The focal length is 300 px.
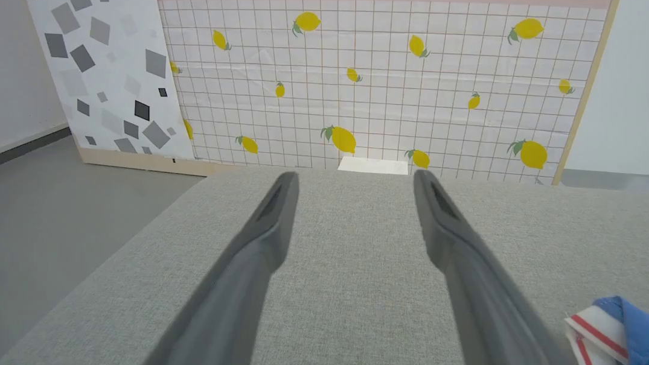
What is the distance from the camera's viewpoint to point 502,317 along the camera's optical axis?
0.06 m

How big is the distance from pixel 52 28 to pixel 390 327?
1.42m

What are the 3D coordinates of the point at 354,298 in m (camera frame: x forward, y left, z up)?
(0.259, -0.025, -0.098)

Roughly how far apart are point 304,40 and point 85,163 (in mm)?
1169

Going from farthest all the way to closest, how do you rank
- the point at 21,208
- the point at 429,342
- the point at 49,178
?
the point at 49,178 → the point at 21,208 → the point at 429,342

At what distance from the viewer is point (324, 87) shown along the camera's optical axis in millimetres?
900

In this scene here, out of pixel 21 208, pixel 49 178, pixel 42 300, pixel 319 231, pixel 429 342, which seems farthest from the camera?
pixel 49 178

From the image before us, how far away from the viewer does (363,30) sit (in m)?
0.79

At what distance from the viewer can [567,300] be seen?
9.31 inches

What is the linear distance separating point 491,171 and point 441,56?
0.40 meters

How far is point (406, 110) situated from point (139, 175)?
3.560 feet

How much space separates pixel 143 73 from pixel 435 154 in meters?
1.02

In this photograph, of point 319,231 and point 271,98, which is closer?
point 319,231

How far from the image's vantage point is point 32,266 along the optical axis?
847 mm

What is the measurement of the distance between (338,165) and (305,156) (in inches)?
4.74

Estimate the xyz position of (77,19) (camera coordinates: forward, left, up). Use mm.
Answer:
(968, 831, 546)

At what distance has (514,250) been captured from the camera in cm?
29.0

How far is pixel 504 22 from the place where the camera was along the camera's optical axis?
70.2 centimetres

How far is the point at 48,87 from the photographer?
1445mm

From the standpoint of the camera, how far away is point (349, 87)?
88.1 cm

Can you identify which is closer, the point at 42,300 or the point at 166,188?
the point at 42,300

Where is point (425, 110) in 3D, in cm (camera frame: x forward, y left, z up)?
(86.4, -30.4, 22.0)
